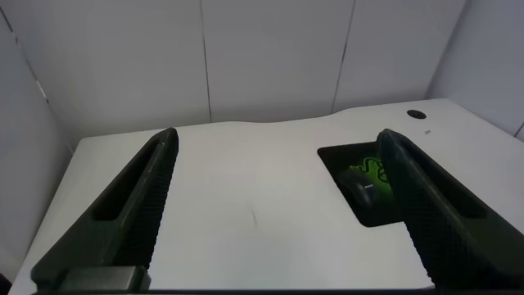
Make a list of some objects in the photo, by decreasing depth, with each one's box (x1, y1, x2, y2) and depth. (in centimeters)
1. black computer mouse: [337, 170, 378, 209]; 55.2 cm
2. black green mouse pad: [318, 142, 403, 227]; 54.0 cm

